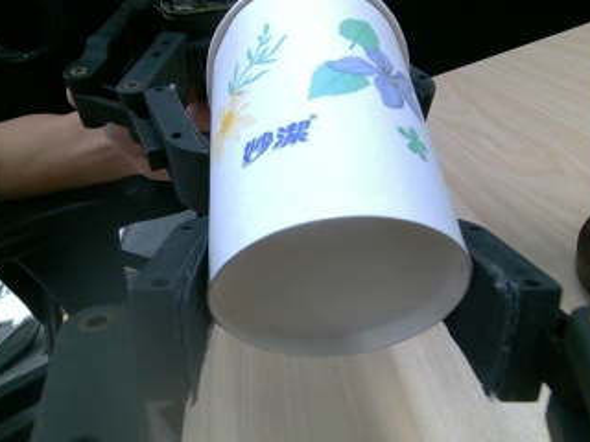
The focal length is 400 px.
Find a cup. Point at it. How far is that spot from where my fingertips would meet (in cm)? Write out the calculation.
Where the fingertips would meet: at (322, 243), depth ≈ 11.2 cm
Cup: at (342, 269), depth ≈ 6.7 cm
Ahead = object depth - fingertip depth = 6.7 - 11.2 = -4.5 cm
Right of the fingertips ≈ 0.0 cm
Down from the fingertips ≈ 0.2 cm
Distance = sqrt(ahead^2 + right^2 + down^2) = sqrt((-4.5)^2 + 0.0^2 + 0.2^2) = 4.5 cm
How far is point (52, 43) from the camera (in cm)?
93.4
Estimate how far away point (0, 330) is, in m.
1.255
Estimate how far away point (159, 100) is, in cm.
11.8
